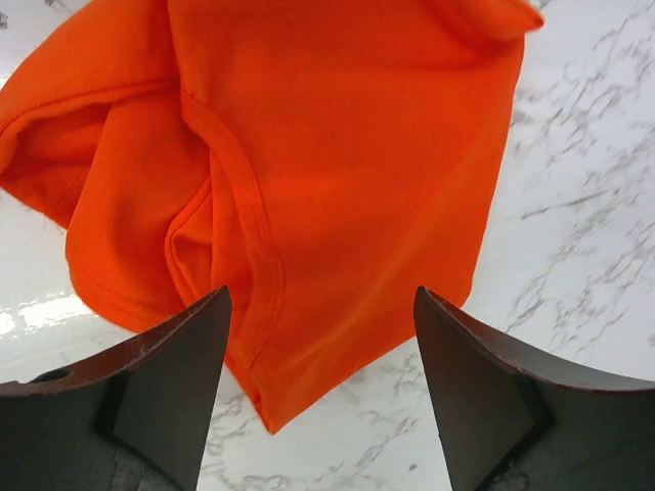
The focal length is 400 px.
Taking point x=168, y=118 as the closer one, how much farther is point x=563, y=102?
10.6 cm
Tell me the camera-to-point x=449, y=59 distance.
22.5 cm
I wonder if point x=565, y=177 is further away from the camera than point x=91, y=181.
Yes
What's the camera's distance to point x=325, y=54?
20.2 cm
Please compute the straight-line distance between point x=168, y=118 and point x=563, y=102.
27.6 cm
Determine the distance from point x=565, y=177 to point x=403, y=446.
24.1 cm
